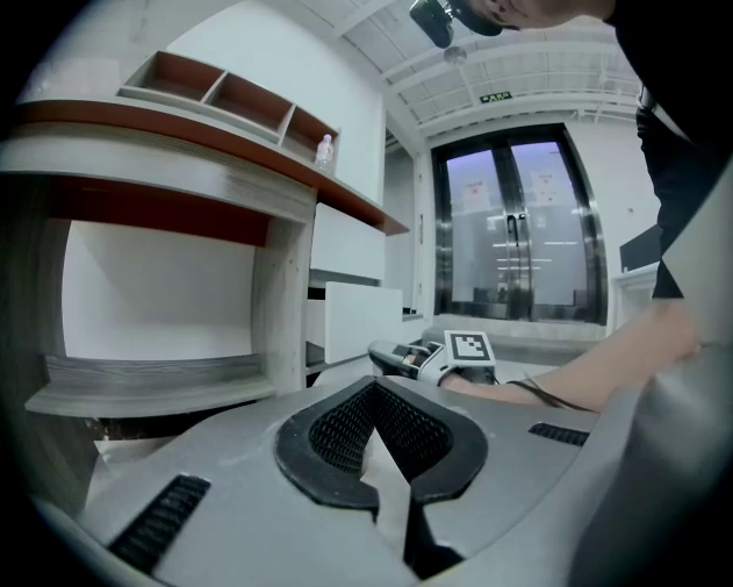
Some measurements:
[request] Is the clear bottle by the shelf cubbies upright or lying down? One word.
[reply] Upright
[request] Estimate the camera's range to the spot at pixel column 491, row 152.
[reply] 60.5 inches
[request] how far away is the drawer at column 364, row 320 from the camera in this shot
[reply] 12.1 inches
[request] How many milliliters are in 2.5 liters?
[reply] 2500 mL
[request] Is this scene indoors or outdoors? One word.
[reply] Indoors
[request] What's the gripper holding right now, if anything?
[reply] Nothing that I can see
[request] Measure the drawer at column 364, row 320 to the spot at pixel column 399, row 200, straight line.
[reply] 88.4 inches
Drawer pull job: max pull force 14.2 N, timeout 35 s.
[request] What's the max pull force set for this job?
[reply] 14.2 N
